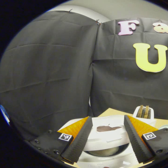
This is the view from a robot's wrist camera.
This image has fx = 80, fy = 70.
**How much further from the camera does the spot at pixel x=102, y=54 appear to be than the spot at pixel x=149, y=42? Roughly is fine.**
approx. 16 in

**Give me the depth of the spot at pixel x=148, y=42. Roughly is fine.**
approx. 17 in

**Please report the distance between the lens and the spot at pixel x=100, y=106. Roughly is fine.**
approx. 37 in

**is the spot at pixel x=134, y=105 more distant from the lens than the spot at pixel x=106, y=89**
no

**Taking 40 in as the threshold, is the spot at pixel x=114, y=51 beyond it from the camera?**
no

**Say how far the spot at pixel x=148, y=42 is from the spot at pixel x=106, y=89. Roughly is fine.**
approx. 31 in

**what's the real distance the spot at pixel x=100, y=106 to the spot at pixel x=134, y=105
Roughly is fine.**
approx. 17 in

